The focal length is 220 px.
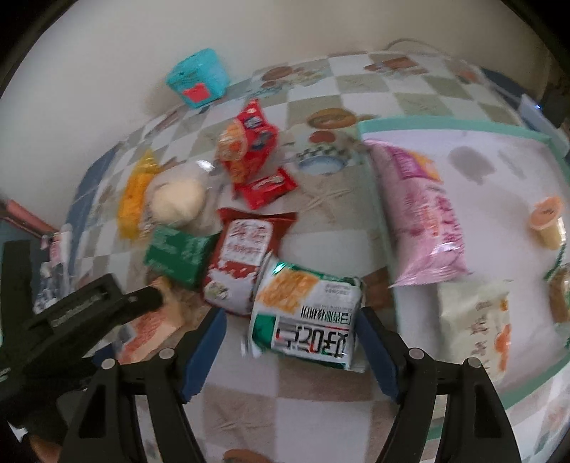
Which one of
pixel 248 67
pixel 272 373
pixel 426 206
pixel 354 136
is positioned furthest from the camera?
pixel 248 67

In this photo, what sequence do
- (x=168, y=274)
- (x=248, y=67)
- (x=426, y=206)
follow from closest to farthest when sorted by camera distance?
(x=426, y=206), (x=168, y=274), (x=248, y=67)

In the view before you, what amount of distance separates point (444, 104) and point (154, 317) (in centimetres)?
37.8

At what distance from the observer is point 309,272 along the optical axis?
0.125m

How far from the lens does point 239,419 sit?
130 mm

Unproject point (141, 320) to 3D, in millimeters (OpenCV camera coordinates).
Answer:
(-122, 58, 145)

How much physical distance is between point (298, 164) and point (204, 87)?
24.7 centimetres

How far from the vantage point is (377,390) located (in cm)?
11.5

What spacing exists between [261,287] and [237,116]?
157mm

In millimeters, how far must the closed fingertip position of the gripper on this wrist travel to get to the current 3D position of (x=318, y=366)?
45

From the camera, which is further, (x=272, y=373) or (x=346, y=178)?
(x=346, y=178)

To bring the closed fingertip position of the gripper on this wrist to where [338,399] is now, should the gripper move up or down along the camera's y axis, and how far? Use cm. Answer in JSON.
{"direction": "down", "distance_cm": 6.3}

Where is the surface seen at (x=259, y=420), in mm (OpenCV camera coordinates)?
(-22, 126, 127)

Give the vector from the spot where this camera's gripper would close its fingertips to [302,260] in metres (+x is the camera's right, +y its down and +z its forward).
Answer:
(0.009, -0.030, 0.031)

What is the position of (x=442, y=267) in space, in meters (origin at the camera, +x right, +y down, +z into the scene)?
(0.089, 0.010, 0.104)

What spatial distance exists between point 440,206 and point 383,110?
15.5 centimetres

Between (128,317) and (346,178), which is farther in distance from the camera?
(346,178)

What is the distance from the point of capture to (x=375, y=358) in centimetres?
8.1

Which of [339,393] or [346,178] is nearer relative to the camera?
[339,393]

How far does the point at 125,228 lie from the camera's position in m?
0.190

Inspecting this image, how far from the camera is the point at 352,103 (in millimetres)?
203

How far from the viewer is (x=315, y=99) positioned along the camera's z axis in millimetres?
220

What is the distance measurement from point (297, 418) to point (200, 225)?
18.8cm

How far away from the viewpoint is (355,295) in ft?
0.373

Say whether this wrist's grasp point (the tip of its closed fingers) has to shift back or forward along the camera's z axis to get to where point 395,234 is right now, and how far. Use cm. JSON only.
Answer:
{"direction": "back", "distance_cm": 1.8}

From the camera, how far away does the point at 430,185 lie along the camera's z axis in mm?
107

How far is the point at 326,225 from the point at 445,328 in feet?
0.368
